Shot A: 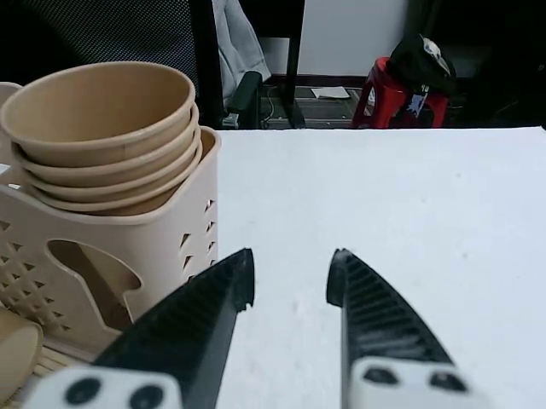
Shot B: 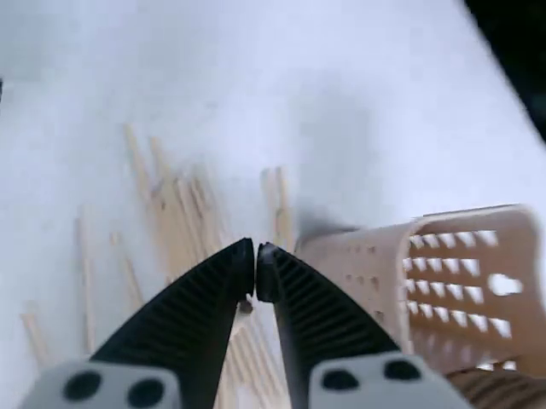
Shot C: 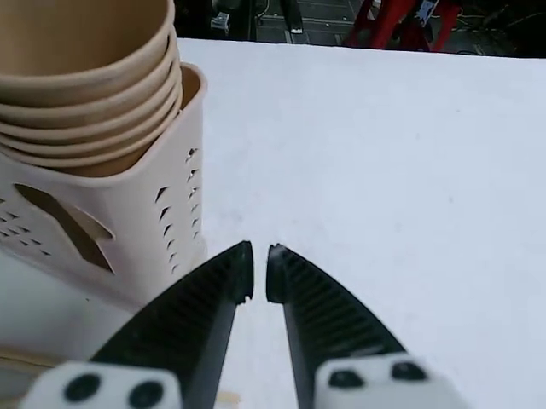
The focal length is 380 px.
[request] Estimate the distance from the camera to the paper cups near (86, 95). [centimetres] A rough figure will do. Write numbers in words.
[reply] Twelve centimetres.
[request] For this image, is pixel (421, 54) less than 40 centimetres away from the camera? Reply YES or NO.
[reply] NO.
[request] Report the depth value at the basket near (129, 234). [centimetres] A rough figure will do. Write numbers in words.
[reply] Seventeen centimetres.
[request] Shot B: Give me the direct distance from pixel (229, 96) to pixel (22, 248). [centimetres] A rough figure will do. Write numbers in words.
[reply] Nineteen centimetres.
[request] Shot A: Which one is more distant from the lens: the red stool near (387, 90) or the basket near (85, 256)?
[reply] The red stool.
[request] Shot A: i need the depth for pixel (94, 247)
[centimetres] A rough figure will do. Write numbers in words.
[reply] Sixteen centimetres.
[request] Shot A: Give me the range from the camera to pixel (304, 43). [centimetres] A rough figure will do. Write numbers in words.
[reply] One hundred ninety-six centimetres.
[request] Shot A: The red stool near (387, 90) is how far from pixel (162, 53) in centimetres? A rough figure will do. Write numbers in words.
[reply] Ninety-five centimetres.
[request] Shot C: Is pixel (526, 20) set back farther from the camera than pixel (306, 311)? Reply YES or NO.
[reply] YES.
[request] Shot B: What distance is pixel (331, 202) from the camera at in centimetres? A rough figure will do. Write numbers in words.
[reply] Thirty-two centimetres.
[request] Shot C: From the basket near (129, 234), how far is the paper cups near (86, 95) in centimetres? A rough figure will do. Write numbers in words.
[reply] Seven centimetres.
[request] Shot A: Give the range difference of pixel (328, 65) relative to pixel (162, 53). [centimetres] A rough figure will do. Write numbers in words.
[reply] One hundred forty-four centimetres.
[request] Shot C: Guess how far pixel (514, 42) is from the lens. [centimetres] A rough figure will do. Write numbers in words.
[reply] One hundred seventy-nine centimetres.
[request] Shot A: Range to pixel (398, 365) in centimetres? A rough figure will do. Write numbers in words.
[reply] Eight centimetres.
